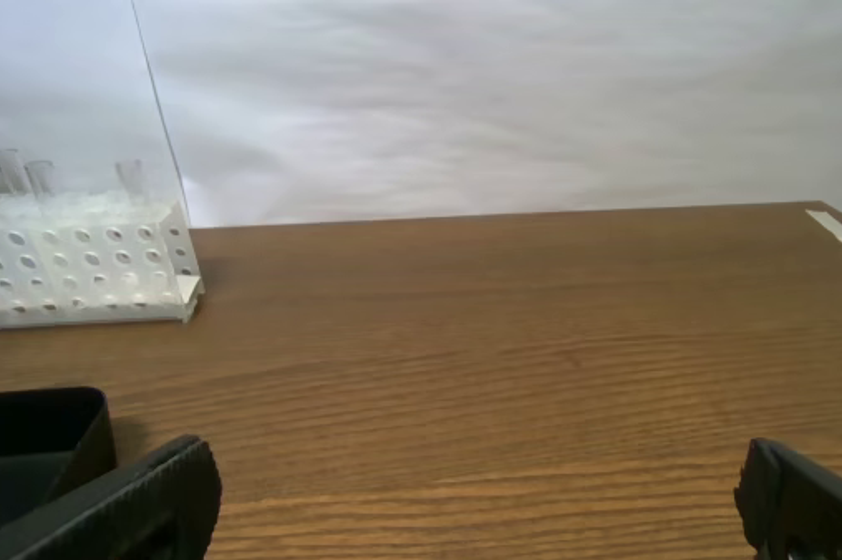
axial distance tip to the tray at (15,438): 16.3 cm.
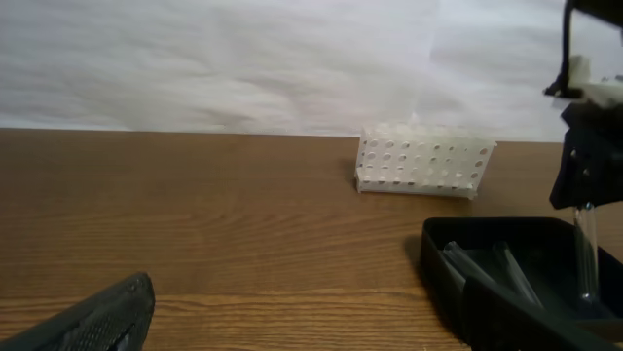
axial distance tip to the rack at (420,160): 36.2 cm.
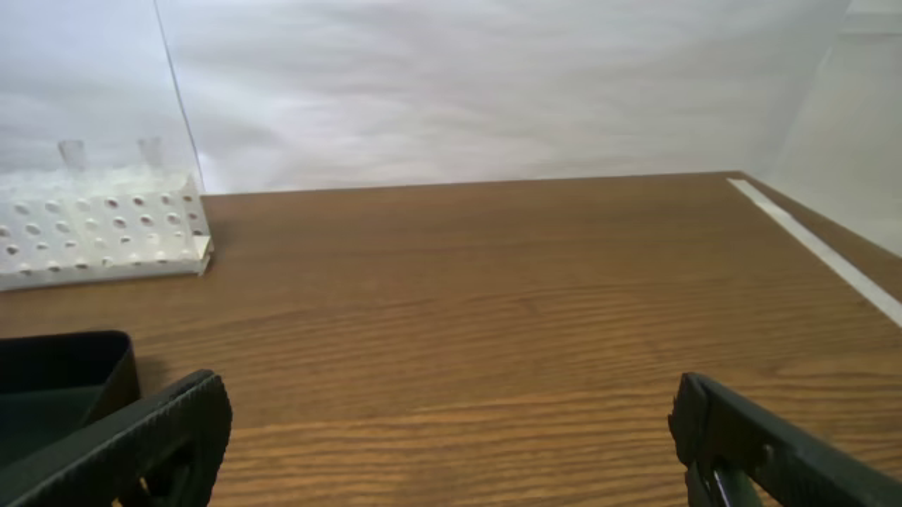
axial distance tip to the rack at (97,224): 29.0 cm.
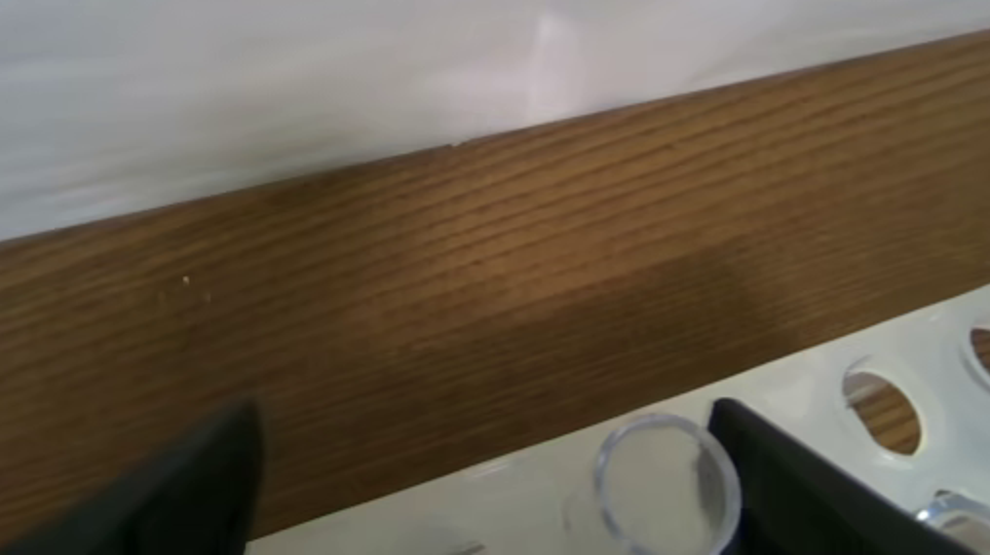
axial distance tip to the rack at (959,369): 3.2 cm.
